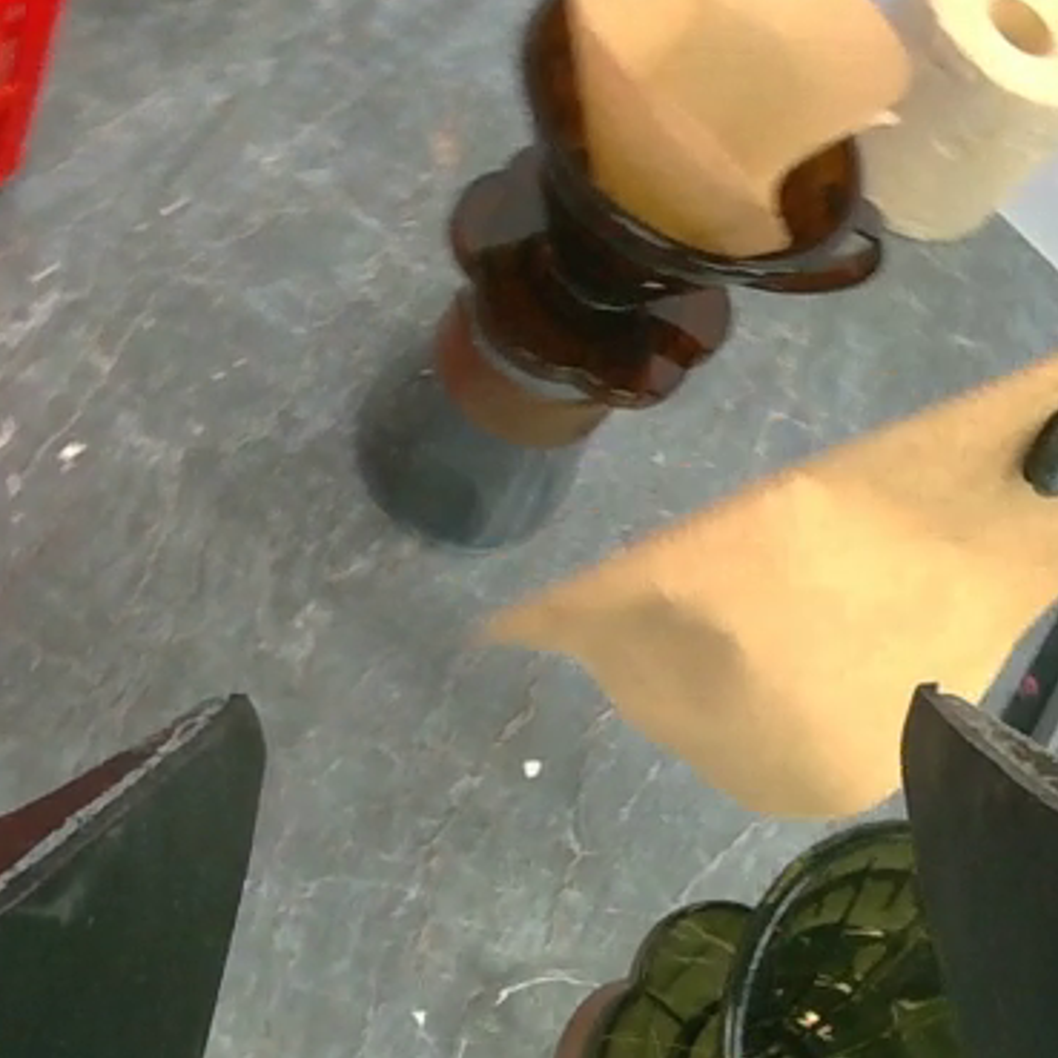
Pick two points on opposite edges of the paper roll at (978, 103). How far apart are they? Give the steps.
Actual size ≈ 10.4 cm
Opposite edges: (896, 21), (1040, 165)
Apparent size = √((1040 − 896)² + (165 − 21)²) = 204 px
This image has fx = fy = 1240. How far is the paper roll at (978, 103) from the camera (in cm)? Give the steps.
Depth = focal length × actual size ÷ apparent size = 1240 × 10.4 ÷ 204 = 63.2 cm
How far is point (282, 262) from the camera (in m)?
0.513
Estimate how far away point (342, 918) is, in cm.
42.0
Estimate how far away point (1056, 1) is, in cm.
63.2
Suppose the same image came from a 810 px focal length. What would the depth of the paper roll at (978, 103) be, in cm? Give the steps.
Depth = focal length × actual size ÷ apparent size = 810 × 10.4 ÷ 204 = 41.3 cm
